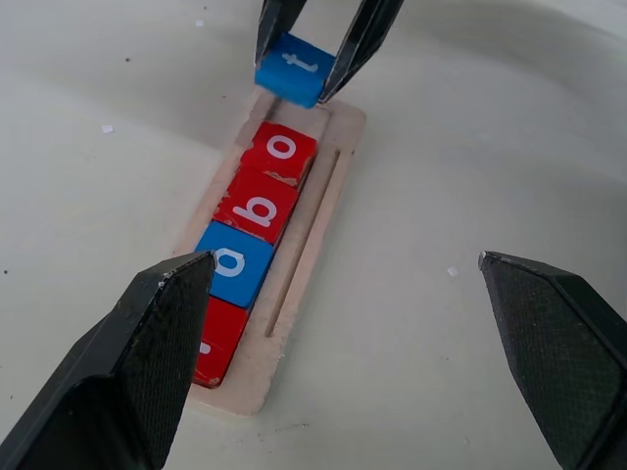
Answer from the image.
(1) As seen in the photo, which lies farther from the camera: the spot at x=235, y=378 or the spot at x=162, y=401?
Solution: the spot at x=235, y=378
(2) the spot at x=426, y=430 further from lens than the spot at x=463, y=132
True or false?
Solution: false
(3) Is the spot at x=231, y=296 nearer the camera than the spot at x=112, y=110 is? True or false?
Solution: true
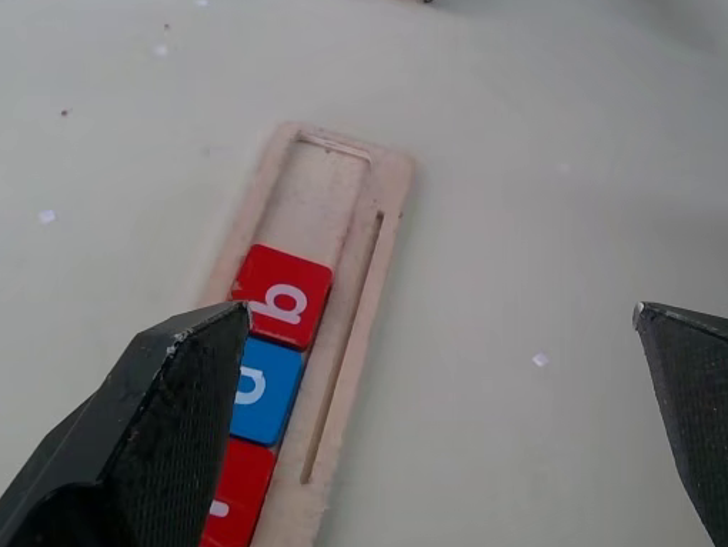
(4) As seen in the photo, which lies farther from the camera: the spot at x=226, y=347 or the spot at x=273, y=390?
Solution: the spot at x=273, y=390
(5) the spot at x=77, y=186 further from lens than the spot at x=503, y=46
True or false?
Solution: false
(6) Is the spot at x=293, y=437 nearer the camera than the spot at x=49, y=456 is? True or false?
Solution: false
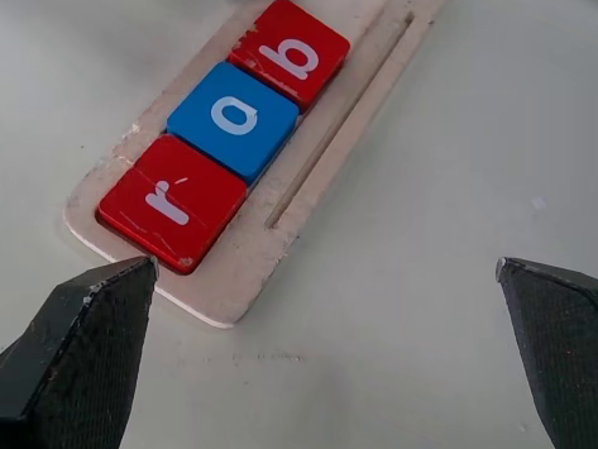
(7) As seen in the photo, which lies farther from the camera: the spot at x=103, y=306 or the spot at x=211, y=86?
Solution: the spot at x=211, y=86
(8) the spot at x=6, y=363 further from lens than the spot at x=293, y=299
True or false?
Solution: false
(9) Is the spot at x=153, y=32 nearer the camera than the spot at x=276, y=354 is? True or false?
Solution: false
